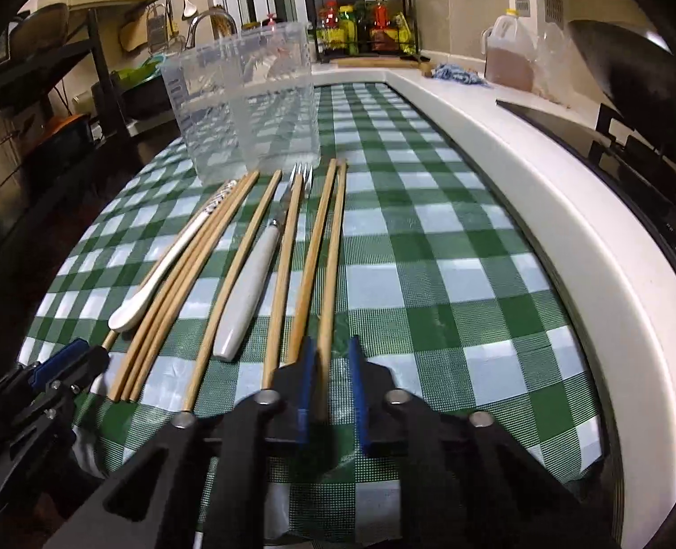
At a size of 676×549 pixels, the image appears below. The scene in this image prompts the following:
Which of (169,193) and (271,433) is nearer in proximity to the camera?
(271,433)

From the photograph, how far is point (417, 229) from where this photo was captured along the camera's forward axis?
0.187 meters

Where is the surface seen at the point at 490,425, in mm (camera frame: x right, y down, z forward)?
(44, 43, 62)

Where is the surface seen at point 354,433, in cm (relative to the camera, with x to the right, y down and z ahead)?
(0.8, 6.8, 10.2)

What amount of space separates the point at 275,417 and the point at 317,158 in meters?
0.250

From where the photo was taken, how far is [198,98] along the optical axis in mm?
200

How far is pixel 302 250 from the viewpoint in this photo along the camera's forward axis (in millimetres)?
182

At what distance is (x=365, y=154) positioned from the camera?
0.280 metres

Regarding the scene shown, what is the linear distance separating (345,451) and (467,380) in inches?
2.57

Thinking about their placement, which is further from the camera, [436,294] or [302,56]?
[302,56]

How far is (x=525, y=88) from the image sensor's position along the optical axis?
48.2 cm

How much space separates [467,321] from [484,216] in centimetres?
10.3

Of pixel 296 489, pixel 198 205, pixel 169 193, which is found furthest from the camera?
pixel 169 193

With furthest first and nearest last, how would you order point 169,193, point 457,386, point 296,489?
point 169,193 > point 457,386 > point 296,489

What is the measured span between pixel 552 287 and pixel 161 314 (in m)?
0.256

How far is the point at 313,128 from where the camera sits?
238 millimetres

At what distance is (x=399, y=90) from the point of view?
0.468 metres

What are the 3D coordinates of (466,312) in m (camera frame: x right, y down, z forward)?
(0.071, 0.021, 0.139)

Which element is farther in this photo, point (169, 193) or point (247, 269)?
point (169, 193)

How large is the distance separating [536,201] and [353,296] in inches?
5.44

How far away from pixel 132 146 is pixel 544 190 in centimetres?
101.9

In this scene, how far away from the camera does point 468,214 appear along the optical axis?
7.69 inches

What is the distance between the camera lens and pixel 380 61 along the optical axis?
2.026 ft
